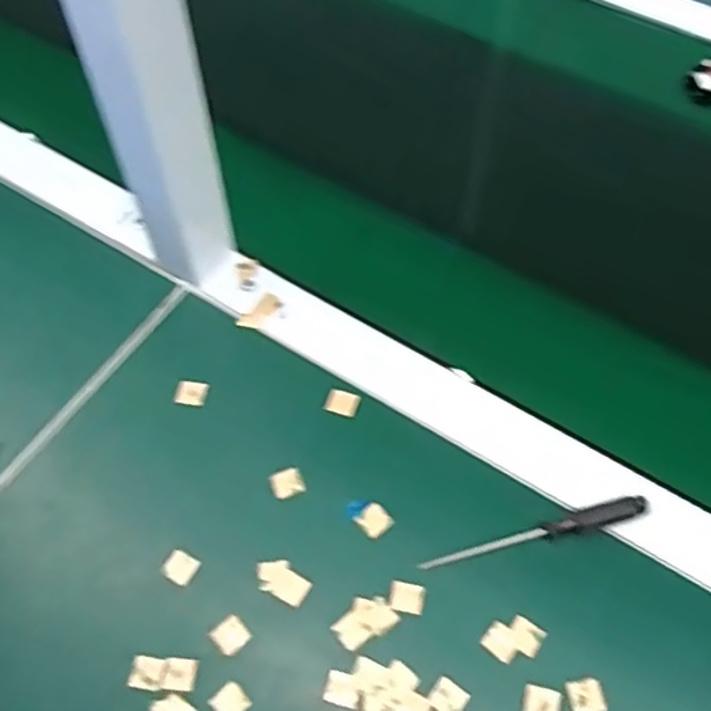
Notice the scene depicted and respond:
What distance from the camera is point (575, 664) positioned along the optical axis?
0.40 meters

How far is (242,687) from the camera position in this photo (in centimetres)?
39.3

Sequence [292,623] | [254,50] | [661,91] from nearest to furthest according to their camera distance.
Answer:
[292,623], [661,91], [254,50]

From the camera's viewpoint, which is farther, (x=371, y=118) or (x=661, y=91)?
(x=371, y=118)

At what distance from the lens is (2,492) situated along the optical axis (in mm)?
445

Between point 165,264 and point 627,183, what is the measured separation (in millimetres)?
562

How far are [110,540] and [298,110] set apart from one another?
2.148ft

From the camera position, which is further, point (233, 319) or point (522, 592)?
point (233, 319)

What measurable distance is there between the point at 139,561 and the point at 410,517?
0.15m

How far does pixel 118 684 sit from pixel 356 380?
0.22 metres

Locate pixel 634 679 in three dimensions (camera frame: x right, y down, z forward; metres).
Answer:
(0.145, 0.169, 0.397)

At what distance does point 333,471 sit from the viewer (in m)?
0.45

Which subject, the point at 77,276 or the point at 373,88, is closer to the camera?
the point at 77,276

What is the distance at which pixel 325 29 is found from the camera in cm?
89.0

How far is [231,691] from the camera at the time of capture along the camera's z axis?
1.286 feet

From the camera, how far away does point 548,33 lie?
0.74 metres

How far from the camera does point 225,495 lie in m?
0.45

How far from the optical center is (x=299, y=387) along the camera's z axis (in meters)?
0.48

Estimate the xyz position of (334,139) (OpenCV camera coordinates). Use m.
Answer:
(-0.027, -0.273, 0.964)

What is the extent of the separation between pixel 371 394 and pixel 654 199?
515mm

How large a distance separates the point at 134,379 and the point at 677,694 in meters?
0.36

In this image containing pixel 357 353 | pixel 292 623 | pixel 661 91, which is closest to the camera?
pixel 292 623

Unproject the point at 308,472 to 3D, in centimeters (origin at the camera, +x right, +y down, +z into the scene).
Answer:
(-2.8, 7.0, 45.4)
